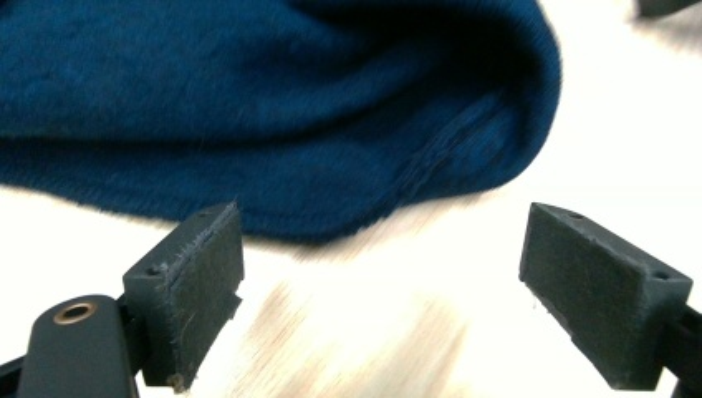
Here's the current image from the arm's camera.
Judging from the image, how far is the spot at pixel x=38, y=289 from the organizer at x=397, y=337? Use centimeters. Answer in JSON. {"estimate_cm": null}
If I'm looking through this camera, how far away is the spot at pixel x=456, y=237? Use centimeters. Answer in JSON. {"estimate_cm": 13.1}
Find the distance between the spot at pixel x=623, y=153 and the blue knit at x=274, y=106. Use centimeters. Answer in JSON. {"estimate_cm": 14.4}
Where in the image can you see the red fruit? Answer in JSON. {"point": null}
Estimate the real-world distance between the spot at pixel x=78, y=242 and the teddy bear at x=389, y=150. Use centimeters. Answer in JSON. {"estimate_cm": null}
